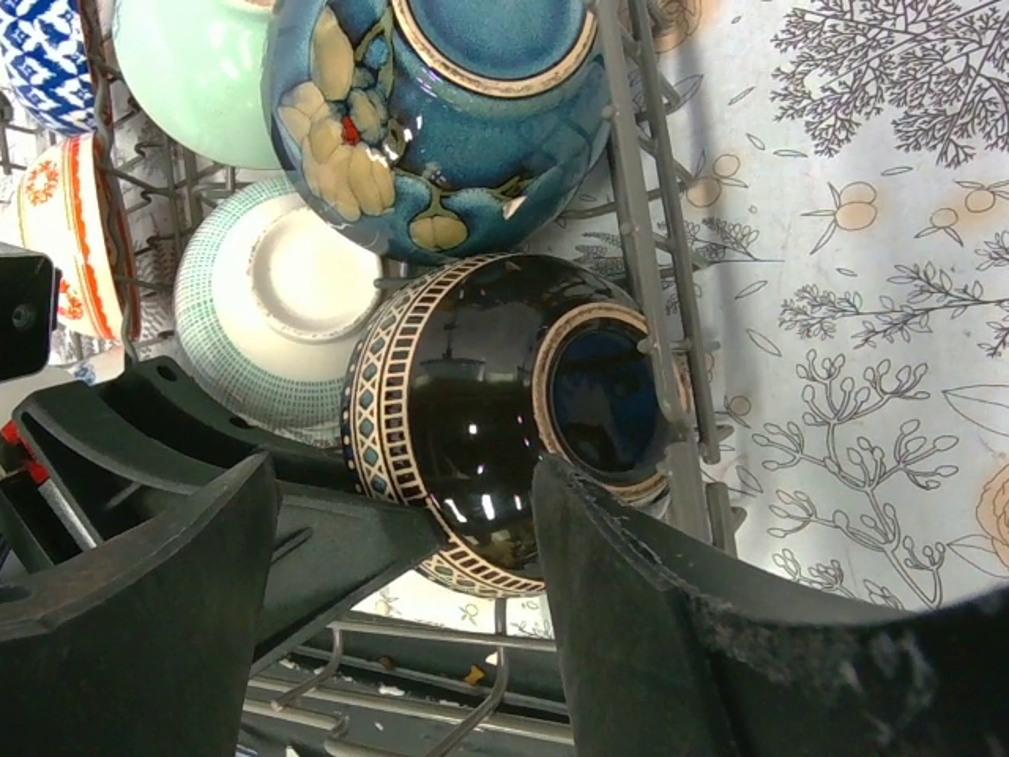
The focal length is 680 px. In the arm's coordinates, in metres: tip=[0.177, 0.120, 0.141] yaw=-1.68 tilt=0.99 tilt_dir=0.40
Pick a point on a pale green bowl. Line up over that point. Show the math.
Pale green bowl: pixel (189, 62)
Spot straight below the gripper: (500, 446)
Offset right in the picture: about -0.136 m
Offset up in the picture: about 0.135 m
Picture right, in the arm's axes = (cos(yaw), sin(yaw)) = (cos(-1.68), sin(-1.68)) = (-0.109, -0.994)
Picture up, in the arm's axes = (-sin(yaw), cos(yaw)) = (0.994, -0.109)
Move = offset right * picture right + offset up * picture up = -0.136 * (-0.109, -0.994) + 0.135 * (0.994, -0.109) = (0.149, 0.120) m
New position = tip + move = (0.177, 0.120) + (0.149, 0.120) = (0.326, 0.240) m
Length of the move = sqrt(0.149^2 + 0.120^2) = 0.191 m
Lined up to begin with (within 0.02 m)? 0.191 >= 0.02, so no
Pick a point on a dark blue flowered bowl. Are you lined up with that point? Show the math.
Dark blue flowered bowl: pixel (443, 111)
Spot straight below the gripper: (500, 446)
Offset right in the picture: about -0.014 m
Offset up in the picture: about 0.089 m
Picture right, in the arm's axes = (cos(yaw), sin(yaw)) = (cos(-1.68), sin(-1.68)) = (-0.109, -0.994)
Picture up, in the arm's axes = (-sin(yaw), cos(yaw)) = (0.994, -0.109)
Move = offset right * picture right + offset up * picture up = -0.014 * (-0.109, -0.994) + 0.089 * (0.994, -0.109) = (0.090, 0.004) m
New position = tip + move = (0.177, 0.120) + (0.090, 0.004) = (0.267, 0.124) m
Length of the move = sqrt(0.090^2 + 0.004^2) = 0.090 m
Lined up (within 0.02 m)? 0.090 >= 0.02, so no
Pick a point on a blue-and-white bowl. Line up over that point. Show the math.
Blue-and-white bowl: pixel (48, 48)
Spot straight below the gripper: (500, 446)
Offset right in the picture: about -0.258 m
Offset up in the picture: about 0.174 m
Picture right, in the arm's axes = (cos(yaw), sin(yaw)) = (cos(-1.68), sin(-1.68)) = (-0.109, -0.994)
Picture up, in the arm's axes = (-sin(yaw), cos(yaw)) = (0.994, -0.109)
Move = offset right * picture right + offset up * picture up = -0.258 * (-0.109, -0.994) + 0.174 * (0.994, -0.109) = (0.201, 0.237) m
New position = tip + move = (0.177, 0.120) + (0.201, 0.237) = (0.378, 0.357) m
Length of the move = sqrt(0.201^2 + 0.237^2) = 0.311 m
Lined up to begin with (within 0.02 m)? 0.311 >= 0.02, so no
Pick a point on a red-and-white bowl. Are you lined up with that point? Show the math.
Red-and-white bowl: pixel (71, 213)
Spot straight below the gripper: (500, 446)
Offset right in the picture: about -0.235 m
Offset up in the picture: about 0.090 m
Picture right, in the arm's axes = (cos(yaw), sin(yaw)) = (cos(-1.68), sin(-1.68)) = (-0.109, -0.994)
Picture up, in the arm's axes = (-sin(yaw), cos(yaw)) = (0.994, -0.109)
Move = offset right * picture right + offset up * picture up = -0.235 * (-0.109, -0.994) + 0.090 * (0.994, -0.109) = (0.115, 0.224) m
New position = tip + move = (0.177, 0.120) + (0.115, 0.224) = (0.292, 0.344) m
Length of the move = sqrt(0.115^2 + 0.224^2) = 0.252 m
Lined up (within 0.02 m)? 0.252 >= 0.02, so no
